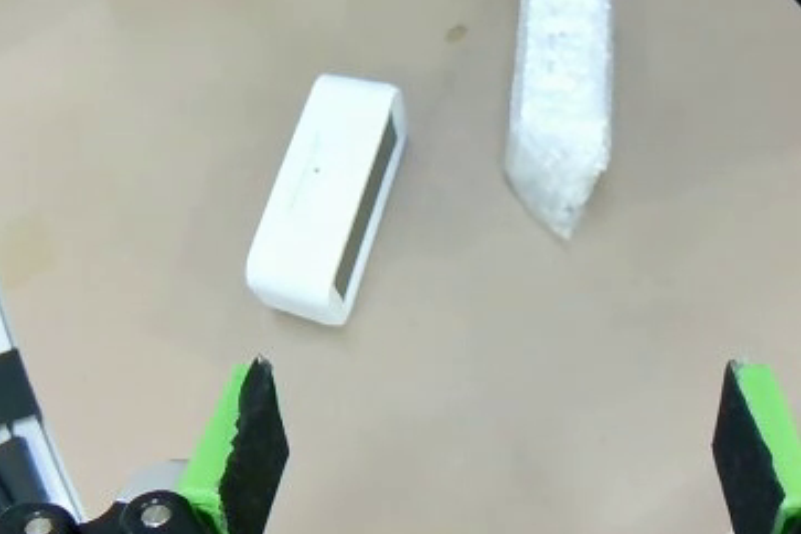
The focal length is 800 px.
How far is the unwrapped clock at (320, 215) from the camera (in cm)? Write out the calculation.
Actual size ≈ 13.8 cm
Edge pixels: (289, 315), (364, 79)
Size in pixels = √((364 − 289)² + (315 − 79)²) = 248 px
Depth = focal length × actual size ÷ size in pixels = 800 × 13.8 ÷ 248 = 44.5 cm
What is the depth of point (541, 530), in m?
0.412
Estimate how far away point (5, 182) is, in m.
0.502
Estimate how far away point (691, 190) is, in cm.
50.2
